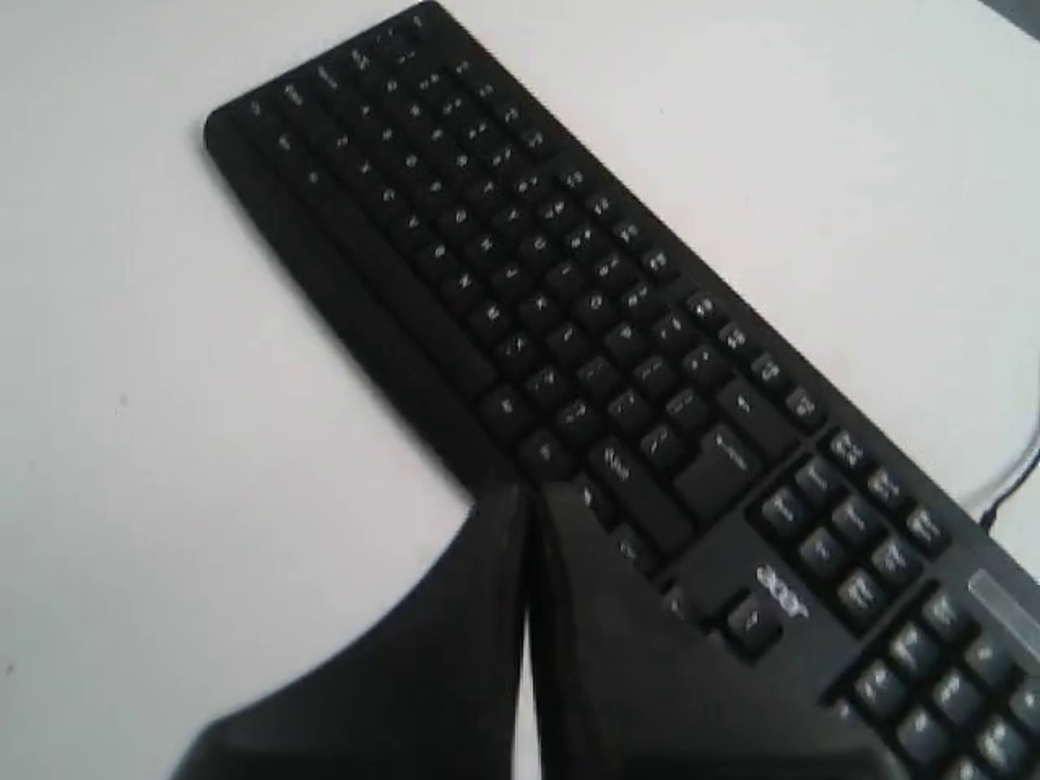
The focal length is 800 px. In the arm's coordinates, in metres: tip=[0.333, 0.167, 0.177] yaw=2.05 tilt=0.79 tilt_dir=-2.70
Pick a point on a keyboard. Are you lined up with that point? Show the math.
Keyboard: pixel (540, 325)
Spot straight below the gripper: (486, 671)
Gap right in the image ≈ 0.019 m
Gap up in the image ≈ 0.136 m
Image right, in the arm's axes = (cos(yaw), sin(yaw)) = (cos(2.05), sin(2.05)) = (-0.461, 0.887)
Image up, in the arm's axes = (-sin(yaw), cos(yaw)) = (-0.887, -0.461)
Move = gap right · image right + gap up · image up = 0.019 · (-0.461, 0.887) + 0.136 · (-0.887, -0.461) = (-0.129, -0.046) m
New position = tip + move = (0.333, 0.167) + (-0.129, -0.046) = (0.204, 0.121) m
Length of the move = √((-0.129)² + (-0.046)²) = 0.137 m
Lined up (within 0.02 m)? 0.137 ≥ 0.02, so no
